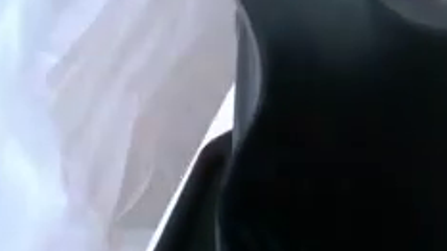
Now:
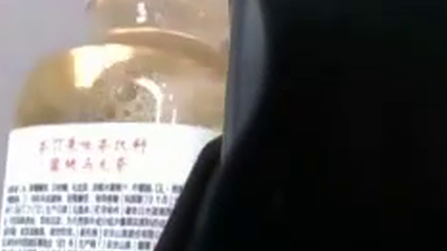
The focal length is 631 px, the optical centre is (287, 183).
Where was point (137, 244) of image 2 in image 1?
hidden
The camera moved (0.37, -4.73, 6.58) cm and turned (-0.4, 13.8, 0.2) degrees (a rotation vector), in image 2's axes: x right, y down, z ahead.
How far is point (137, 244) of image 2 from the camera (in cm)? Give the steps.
In image 1: hidden, so can't triangulate
Estimated depth ≈ 12.9 cm
